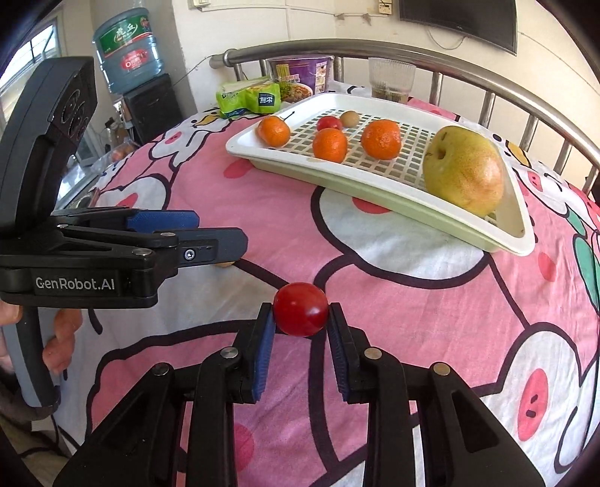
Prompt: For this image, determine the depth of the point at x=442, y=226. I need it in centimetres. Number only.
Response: 16.2

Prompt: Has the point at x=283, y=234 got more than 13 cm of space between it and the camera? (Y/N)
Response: Y

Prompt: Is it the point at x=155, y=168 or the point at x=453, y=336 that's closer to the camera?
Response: point at x=453, y=336

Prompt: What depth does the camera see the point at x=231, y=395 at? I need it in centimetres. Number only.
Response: 6.0

